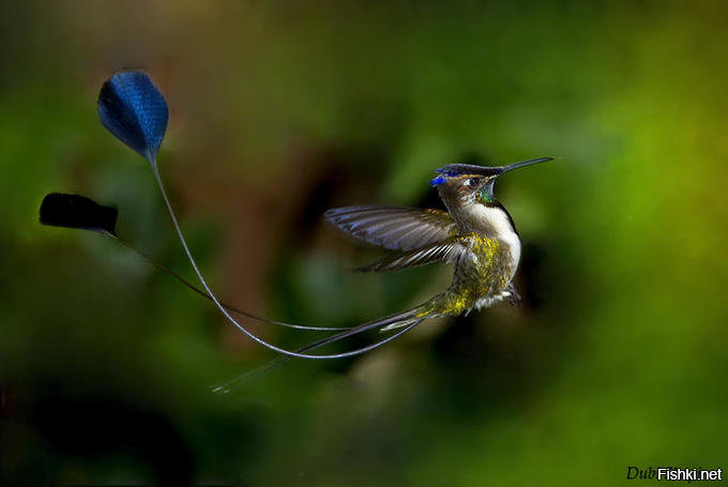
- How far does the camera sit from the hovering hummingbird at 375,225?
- ~260 millimetres.
